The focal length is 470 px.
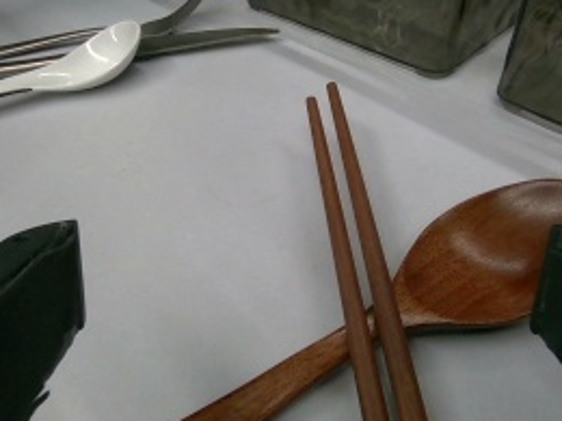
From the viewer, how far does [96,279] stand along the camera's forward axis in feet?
0.563

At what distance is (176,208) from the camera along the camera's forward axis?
0.628ft

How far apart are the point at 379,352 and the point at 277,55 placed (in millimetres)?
180

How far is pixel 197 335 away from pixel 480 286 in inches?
3.47

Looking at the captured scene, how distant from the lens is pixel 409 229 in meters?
0.171

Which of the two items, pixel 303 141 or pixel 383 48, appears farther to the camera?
pixel 383 48

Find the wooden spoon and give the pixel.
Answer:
(493,255)

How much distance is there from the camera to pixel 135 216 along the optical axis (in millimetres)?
191

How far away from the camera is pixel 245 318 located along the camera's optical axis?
0.506ft

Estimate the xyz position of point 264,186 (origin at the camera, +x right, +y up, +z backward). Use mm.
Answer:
(-7, 10, -193)

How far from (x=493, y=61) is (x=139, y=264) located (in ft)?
0.626

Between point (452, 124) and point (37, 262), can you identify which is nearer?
point (37, 262)

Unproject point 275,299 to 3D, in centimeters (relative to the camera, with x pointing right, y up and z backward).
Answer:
(-0.2, -3.0, -15.8)

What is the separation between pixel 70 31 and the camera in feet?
1.040

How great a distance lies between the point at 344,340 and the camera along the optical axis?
0.134 metres

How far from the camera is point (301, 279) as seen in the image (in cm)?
16.2

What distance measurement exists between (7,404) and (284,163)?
15.1 cm

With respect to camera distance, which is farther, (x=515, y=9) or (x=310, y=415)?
(x=515, y=9)
